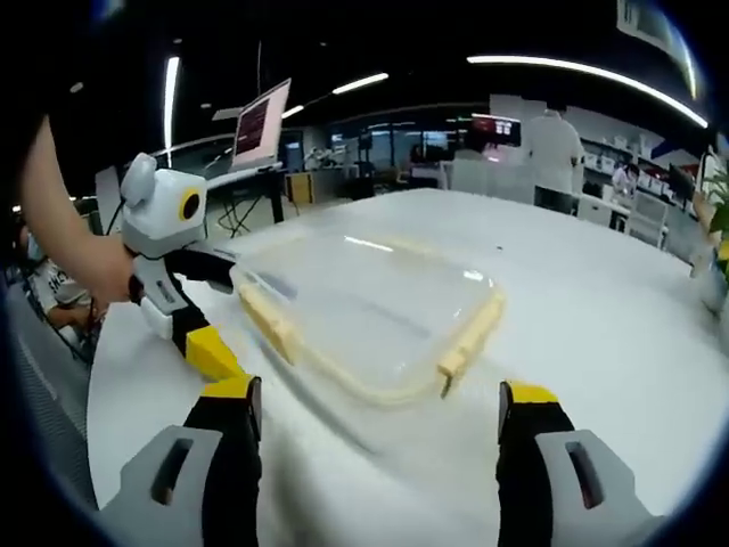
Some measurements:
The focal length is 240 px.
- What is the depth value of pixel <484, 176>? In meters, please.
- 1.16 m
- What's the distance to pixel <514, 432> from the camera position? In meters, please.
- 0.06 m
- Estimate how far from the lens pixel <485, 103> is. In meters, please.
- 3.64 m
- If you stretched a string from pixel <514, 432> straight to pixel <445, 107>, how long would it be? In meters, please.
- 5.50 m
